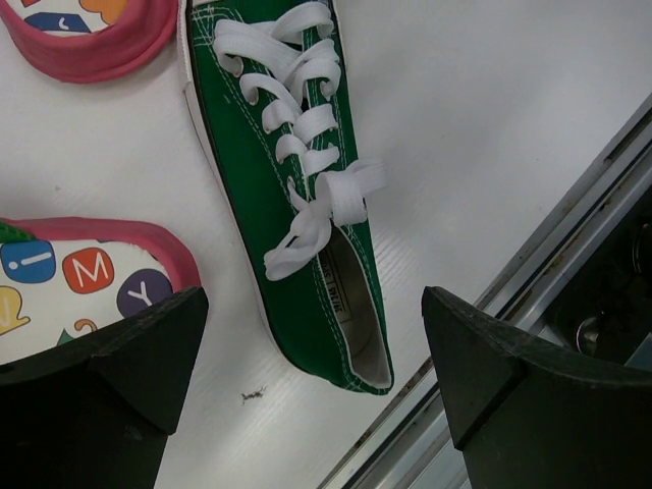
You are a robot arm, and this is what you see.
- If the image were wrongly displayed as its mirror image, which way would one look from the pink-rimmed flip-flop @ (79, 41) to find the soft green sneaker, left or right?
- Left
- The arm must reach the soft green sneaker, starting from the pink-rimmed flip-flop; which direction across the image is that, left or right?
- Right
